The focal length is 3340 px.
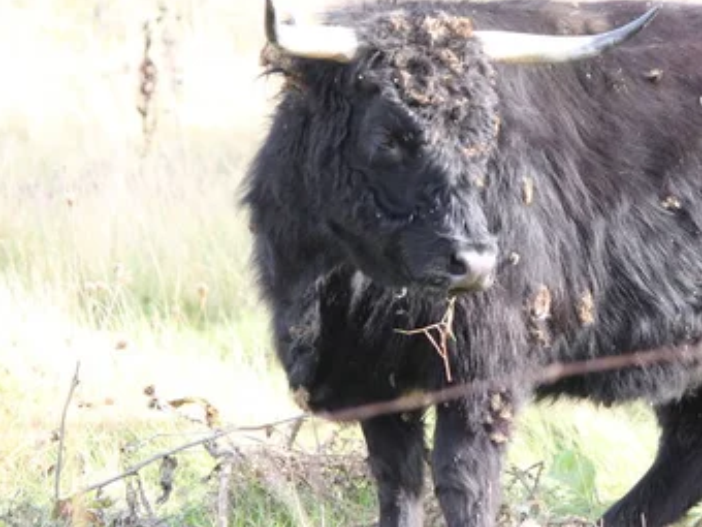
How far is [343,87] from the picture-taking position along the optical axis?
9.88 metres

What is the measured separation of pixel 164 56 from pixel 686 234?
35.1 feet

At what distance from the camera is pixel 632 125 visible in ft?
34.9

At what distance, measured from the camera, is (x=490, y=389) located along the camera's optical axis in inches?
384

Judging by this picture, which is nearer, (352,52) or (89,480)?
(352,52)

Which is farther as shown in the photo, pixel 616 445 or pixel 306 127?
pixel 616 445

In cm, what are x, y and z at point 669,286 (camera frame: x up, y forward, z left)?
(-7, 1063, -102)

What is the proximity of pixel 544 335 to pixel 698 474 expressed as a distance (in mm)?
2202

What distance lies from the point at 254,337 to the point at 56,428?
302 centimetres

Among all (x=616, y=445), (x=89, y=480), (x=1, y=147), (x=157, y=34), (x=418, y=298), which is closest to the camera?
(x=418, y=298)

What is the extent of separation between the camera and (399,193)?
958 cm

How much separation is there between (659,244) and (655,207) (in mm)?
119

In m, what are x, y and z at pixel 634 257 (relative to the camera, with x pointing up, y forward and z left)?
(0.02, 10.52, -0.90)

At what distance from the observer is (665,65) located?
432 inches

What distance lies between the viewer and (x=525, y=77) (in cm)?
1036

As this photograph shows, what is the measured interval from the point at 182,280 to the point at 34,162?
266 cm

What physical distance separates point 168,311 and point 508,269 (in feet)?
19.4

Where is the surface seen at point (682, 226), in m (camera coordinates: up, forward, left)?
(0.12, 10.68, -1.06)

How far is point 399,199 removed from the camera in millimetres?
9568

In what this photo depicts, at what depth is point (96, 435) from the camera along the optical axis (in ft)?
42.1

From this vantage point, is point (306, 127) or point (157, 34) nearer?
point (306, 127)

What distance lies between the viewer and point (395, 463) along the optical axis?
34.8ft

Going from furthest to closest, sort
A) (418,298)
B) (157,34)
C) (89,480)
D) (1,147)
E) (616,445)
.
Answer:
(157,34) > (1,147) > (616,445) > (89,480) > (418,298)
